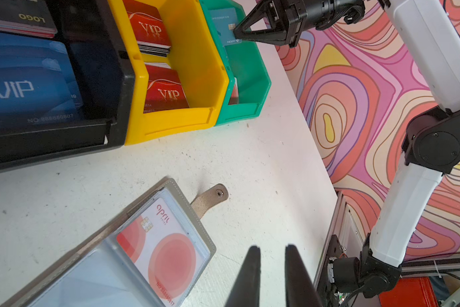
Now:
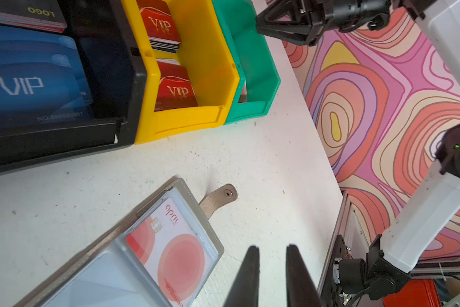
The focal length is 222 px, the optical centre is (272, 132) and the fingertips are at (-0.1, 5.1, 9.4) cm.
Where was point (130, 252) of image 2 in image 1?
[121, 250]
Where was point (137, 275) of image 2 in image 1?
[128, 273]
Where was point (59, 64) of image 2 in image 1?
[49, 68]
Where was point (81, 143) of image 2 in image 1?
[70, 144]
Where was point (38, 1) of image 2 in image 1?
[29, 7]
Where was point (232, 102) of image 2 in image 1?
[222, 104]
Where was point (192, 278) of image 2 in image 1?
[184, 277]
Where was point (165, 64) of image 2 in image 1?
[155, 68]
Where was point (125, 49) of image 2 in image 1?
[114, 53]
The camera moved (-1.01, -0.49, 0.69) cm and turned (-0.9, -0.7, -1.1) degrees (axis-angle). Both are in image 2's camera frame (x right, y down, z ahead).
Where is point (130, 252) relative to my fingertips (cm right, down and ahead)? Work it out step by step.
Match in image 1: (121, 250)
Lens distortion: small
With the camera's turn undone = (121, 250) rotated by (0.9, 0.7, 1.1) degrees = (124, 242)
Parallax in y = 242 - 252 = -10 px
Pixels from centre = 242 - 132 = 110 px
Depth = (focal length · move down - pixels from centre · move ahead) / parallax = (222 · (-0.49) - 110 · 0.69) / (-10) = (-108.78 - 75.9) / (-10) = -184.68 / (-10) = 18.5 cm
Right of the camera ≈ -11.9 cm
Down from the camera ≈ 9.3 cm
From the fingertips = (right, down, depth) - fingertips = (-11.9, 9.3, 18.5) - (-0.1, 5.1, 9.4) = (-11.8, 4.2, 9.1) cm
Between the fingers? no
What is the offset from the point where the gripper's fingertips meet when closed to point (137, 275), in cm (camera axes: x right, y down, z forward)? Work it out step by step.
Match in image 1: (128, 273)
Lens distortion: small
With the camera's turn undone = (128, 273) rotated by (0.9, 0.7, 1.1) degrees = (131, 264)
Parallax in y = 264 - 275 = -11 px
Pixels from centre = 264 - 132 = 132 px
Depth = (focal length · move down - pixels from centre · move ahead) / parallax = (222 · (-0.49) - 132 · 0.69) / (-11) = (-108.78 - 91.08) / (-11) = -199.86 / (-11) = 18.2 cm
Right of the camera ≈ -11.1 cm
Down from the camera ≈ 10.9 cm
From the fingertips = (right, down, depth) - fingertips = (-11.1, 10.9, 18.2) - (-0.1, 5.1, 9.4) = (-11.0, 5.8, 8.8) cm
Between the fingers? no
